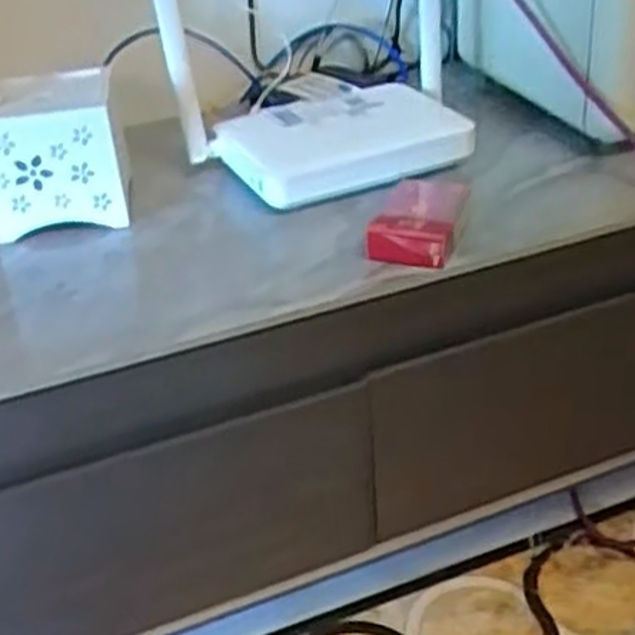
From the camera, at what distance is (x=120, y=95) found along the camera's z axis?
0.85m

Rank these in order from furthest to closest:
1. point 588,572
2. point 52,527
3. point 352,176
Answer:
point 588,572
point 352,176
point 52,527

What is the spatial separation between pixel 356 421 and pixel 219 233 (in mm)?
190

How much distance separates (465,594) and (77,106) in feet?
1.95

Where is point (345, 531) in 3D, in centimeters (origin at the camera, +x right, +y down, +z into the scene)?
(2.2, 17.0, 75.5)

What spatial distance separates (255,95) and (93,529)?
428mm

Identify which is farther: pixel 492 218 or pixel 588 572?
pixel 588 572

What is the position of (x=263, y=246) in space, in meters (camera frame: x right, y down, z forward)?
(-0.042, -0.055, 0.725)

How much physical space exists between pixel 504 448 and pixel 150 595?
0.31 metres

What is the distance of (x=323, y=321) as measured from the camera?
64.5cm

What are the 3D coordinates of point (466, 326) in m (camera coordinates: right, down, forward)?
(0.115, 0.007, 0.721)

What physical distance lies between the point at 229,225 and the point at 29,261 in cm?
15.9

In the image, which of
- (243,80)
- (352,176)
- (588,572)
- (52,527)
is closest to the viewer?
(52,527)

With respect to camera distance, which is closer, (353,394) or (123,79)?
(353,394)

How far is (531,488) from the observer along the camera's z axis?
2.740 feet

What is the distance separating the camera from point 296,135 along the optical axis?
0.77 m

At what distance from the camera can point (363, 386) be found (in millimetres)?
686

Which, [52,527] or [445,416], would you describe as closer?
[52,527]

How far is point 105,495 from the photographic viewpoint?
0.66 m

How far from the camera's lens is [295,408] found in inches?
26.64

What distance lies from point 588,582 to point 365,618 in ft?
0.75

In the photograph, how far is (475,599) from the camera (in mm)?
935

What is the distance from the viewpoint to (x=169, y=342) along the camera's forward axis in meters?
0.60
